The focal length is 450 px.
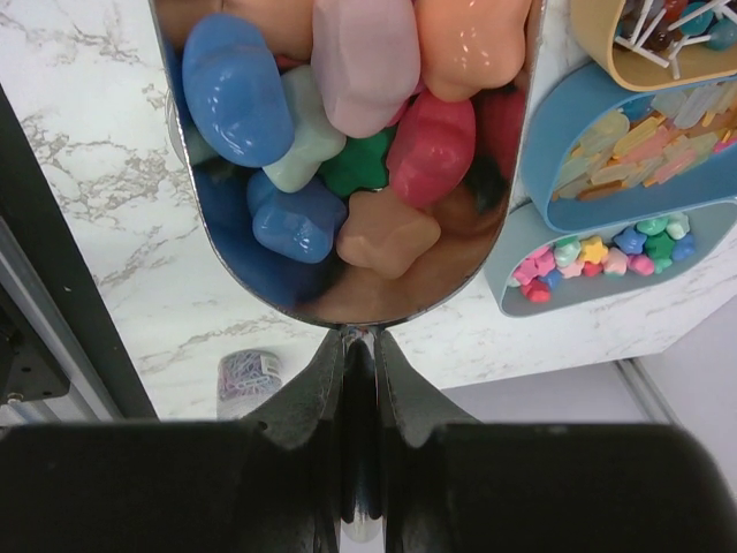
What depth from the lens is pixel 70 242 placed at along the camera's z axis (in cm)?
27.1

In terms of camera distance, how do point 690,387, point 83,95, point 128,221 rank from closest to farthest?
point 83,95 < point 128,221 < point 690,387

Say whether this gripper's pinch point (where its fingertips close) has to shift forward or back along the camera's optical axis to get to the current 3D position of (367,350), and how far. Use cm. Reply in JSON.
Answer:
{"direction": "back", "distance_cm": 3.2}

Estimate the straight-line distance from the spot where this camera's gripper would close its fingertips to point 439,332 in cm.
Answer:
31.9

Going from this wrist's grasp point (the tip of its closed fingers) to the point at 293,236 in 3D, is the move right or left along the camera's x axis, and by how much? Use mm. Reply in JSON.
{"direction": "left", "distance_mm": 18}

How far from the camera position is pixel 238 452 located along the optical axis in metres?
0.032

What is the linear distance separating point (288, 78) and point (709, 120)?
289 mm

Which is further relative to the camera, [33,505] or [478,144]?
[478,144]

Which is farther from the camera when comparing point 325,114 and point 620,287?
point 620,287

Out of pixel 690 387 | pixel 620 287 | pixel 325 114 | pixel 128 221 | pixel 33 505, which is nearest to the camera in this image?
pixel 33 505

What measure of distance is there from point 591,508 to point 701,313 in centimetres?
71.4

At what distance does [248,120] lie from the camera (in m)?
0.104

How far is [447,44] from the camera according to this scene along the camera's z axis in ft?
0.339

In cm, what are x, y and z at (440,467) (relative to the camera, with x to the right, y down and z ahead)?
(0.5, 1.3, 3.2)

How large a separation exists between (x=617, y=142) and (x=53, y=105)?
0.305m

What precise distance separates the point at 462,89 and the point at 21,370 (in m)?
0.378

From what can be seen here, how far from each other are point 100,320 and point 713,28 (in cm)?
42.3

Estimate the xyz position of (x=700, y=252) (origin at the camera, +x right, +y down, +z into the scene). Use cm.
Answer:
(28.1, -2.1, 37.5)

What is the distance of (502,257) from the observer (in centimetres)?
33.1

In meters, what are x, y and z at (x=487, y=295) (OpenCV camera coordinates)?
(0.114, 0.017, 0.424)

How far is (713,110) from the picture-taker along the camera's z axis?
10.74 inches

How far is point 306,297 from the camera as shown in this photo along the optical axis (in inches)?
4.95

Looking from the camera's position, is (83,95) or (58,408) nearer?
(83,95)

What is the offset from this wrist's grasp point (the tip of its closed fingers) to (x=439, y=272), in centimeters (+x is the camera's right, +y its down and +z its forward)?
(2.2, -2.2, -2.3)

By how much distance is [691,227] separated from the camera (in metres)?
0.377

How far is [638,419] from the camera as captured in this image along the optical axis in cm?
67.5

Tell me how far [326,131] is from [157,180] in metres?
0.166
